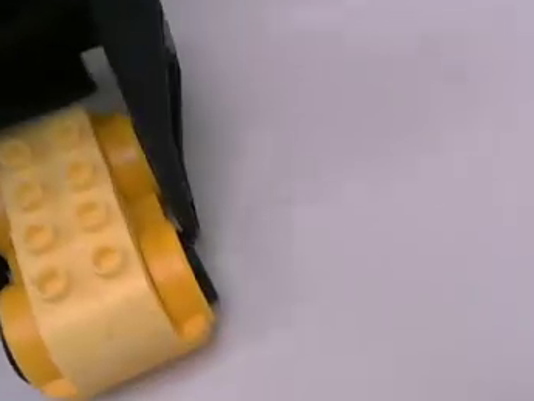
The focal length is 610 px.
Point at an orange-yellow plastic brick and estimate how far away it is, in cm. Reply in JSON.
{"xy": [104, 302], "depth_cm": 17.5}
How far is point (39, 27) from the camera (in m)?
0.173
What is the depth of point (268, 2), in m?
0.277
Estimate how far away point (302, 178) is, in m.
0.233
